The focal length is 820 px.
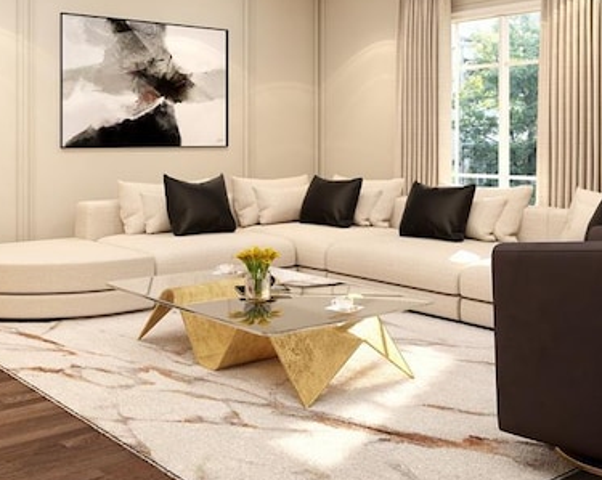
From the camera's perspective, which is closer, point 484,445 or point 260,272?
point 484,445

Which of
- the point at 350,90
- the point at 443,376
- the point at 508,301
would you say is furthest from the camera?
the point at 350,90

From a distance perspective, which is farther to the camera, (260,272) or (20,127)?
(20,127)

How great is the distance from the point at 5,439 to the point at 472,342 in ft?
8.21

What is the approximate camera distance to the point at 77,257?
16.9ft

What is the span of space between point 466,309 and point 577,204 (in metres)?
0.99

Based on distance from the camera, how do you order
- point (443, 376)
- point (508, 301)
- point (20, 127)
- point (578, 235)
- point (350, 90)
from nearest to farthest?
point (508, 301), point (443, 376), point (578, 235), point (20, 127), point (350, 90)

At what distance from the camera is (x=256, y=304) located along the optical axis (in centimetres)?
388

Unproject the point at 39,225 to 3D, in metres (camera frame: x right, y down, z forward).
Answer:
(-1.94, -0.11, 6.05)

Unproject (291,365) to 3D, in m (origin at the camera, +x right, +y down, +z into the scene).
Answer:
(-0.04, 0.52, 3.48)

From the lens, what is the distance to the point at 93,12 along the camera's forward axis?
6142 mm

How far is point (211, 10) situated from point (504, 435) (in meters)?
4.80

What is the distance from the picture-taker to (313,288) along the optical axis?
4.27 m

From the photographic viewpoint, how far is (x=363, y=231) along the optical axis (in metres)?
6.25

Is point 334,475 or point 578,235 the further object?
point 578,235

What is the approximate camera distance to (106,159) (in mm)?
6340

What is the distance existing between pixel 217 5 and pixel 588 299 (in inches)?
200

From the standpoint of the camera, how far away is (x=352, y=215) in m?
6.57

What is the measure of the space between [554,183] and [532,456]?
318 cm

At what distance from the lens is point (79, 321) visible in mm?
5005

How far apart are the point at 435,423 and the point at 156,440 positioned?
107 centimetres

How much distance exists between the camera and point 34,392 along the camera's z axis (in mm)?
3638

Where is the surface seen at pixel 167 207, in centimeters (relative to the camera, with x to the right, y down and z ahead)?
(-99, -24, 610)
